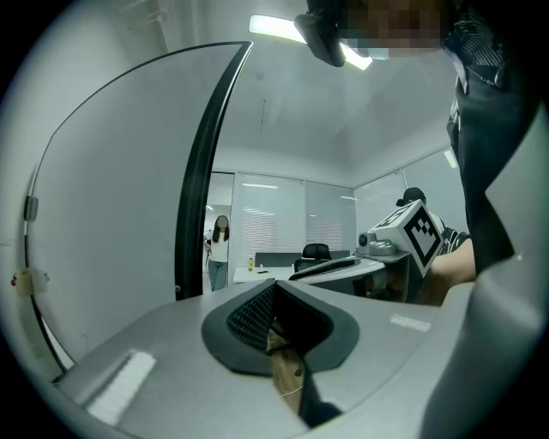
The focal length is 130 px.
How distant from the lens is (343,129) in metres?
2.49

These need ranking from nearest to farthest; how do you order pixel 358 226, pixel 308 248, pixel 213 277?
pixel 308 248, pixel 213 277, pixel 358 226

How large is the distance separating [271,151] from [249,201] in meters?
1.14

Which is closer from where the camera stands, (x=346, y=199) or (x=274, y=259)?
(x=274, y=259)

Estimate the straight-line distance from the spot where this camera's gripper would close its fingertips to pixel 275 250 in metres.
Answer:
2.15

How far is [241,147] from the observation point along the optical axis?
2.30m

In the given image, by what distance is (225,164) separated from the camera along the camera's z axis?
219.1 centimetres

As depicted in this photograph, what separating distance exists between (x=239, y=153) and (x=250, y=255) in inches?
73.69

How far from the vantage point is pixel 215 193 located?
221.7 centimetres

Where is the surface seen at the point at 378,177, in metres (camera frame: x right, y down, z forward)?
(1.982, -0.764, 2.046)

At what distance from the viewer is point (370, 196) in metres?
2.28

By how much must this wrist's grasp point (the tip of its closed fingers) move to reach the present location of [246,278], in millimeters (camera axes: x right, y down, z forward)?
(-378, 727, 1441)

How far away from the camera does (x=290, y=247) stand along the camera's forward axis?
7.419 feet

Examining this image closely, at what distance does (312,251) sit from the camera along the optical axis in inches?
59.98

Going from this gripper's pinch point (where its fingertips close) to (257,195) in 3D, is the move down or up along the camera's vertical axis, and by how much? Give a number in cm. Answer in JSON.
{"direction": "up", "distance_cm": 43.8}

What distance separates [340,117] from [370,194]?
5.732ft

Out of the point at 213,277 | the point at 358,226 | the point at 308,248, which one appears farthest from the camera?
the point at 358,226

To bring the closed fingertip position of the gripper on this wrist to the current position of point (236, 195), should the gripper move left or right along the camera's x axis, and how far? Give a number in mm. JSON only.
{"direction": "left", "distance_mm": 687}

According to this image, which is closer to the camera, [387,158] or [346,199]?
[387,158]

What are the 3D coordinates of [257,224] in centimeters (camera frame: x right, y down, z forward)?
(-30.2, 11.4, 219.3)

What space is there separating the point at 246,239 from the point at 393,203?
2.59m

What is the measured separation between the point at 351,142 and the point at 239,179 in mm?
2770

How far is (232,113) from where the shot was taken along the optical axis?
2132 millimetres

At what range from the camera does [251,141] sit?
92.74 inches

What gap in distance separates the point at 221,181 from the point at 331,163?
2.38 metres

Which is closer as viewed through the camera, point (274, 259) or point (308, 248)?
point (308, 248)

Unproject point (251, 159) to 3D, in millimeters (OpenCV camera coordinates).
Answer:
(-448, -1093, 2308)
